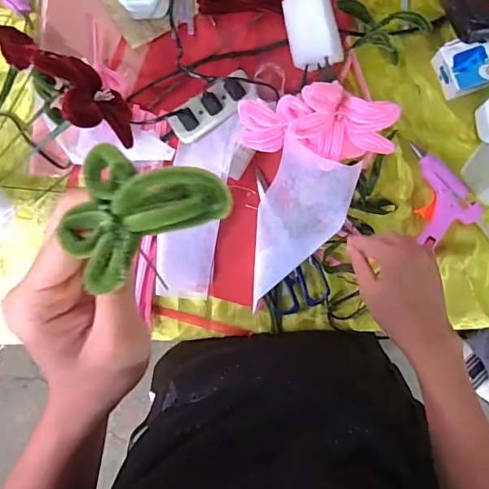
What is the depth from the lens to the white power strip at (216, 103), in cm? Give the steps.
Edges: (173, 133), (248, 79)
Physical size across the view: about 11.5 cm
Size in the image = sqrt((248 - 173)^2 + (133 - 79)^2) = 92 px
Focal length: about 460 px
Distance = focal length * physical size / size in the image = 460 * 11.5 / 92 = 57.5 cm
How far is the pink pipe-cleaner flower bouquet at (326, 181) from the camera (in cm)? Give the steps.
Edges: (254, 99), (254, 307)
Physical size across the view: about 24.2 cm
Size in the image = 307 - 99 = 208 px
Distance = focal length * physical size / size in the image = 460 * 24.2 / 208 = 53.5 cm
